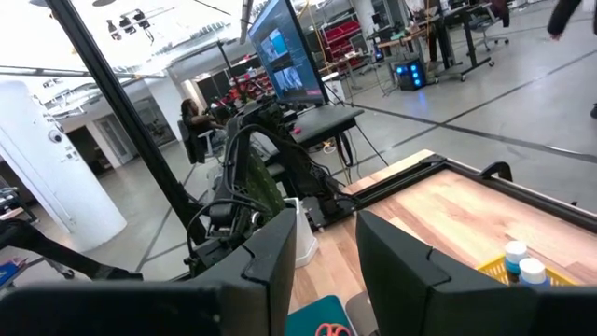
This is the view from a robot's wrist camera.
Query: The white cap @ (534,275): lateral and vertical shift needed to align the TCP? Report lengths in centimeters. No need to be exact. Say it as you would aloud.
Result: Thirty centimetres to the right, twenty-one centimetres down.
Query: tcp to the white cap @ (534,275) along the approach axis, how far
Report lengths in centimeters. No need to be exact. Say it as you would aloud.
Result: Twenty-three centimetres.
